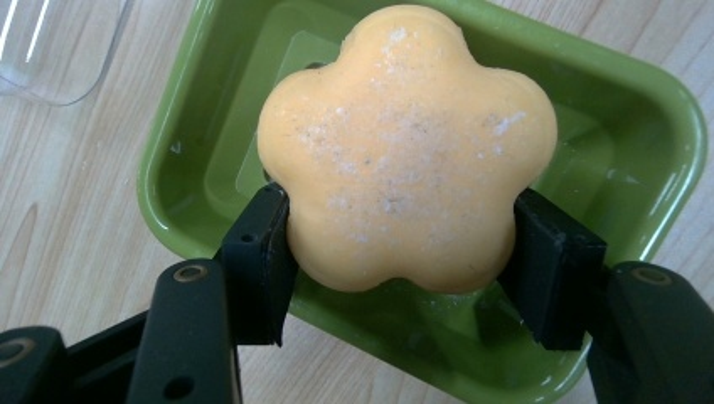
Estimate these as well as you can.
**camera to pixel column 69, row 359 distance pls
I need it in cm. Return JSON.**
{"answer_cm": 5.7}

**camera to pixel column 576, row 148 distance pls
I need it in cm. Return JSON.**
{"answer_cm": 10.3}

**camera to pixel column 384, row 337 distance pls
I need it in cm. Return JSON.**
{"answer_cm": 9.2}

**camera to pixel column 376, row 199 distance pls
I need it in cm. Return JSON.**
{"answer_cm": 6.3}

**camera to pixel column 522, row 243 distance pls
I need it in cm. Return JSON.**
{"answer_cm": 7.3}

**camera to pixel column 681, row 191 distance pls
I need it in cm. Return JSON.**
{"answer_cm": 8.1}

